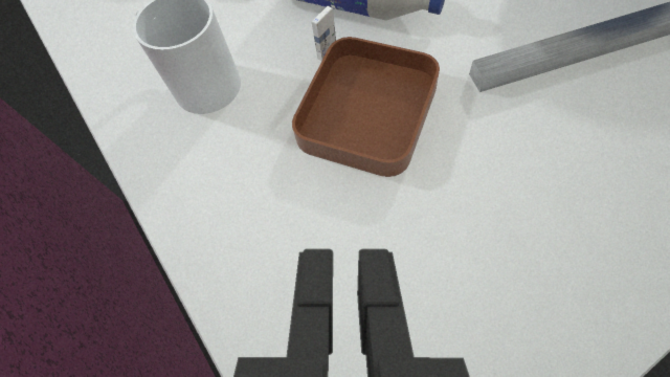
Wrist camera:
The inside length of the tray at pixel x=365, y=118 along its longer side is 5.6 inches.
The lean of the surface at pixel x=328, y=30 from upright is 0 degrees.
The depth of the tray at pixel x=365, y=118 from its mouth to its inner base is 1.0 inches.
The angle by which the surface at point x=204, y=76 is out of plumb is 0 degrees.
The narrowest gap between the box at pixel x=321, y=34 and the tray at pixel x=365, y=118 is 0.4 inches.
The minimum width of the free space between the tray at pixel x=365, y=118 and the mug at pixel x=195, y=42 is 3.6 inches.
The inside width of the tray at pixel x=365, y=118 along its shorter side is 4.8 inches.
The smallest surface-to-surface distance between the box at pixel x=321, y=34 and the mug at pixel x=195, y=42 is 3.8 inches.
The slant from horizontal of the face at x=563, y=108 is 0 degrees.
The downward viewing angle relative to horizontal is 63 degrees.
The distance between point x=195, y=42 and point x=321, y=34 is 5.8 inches.
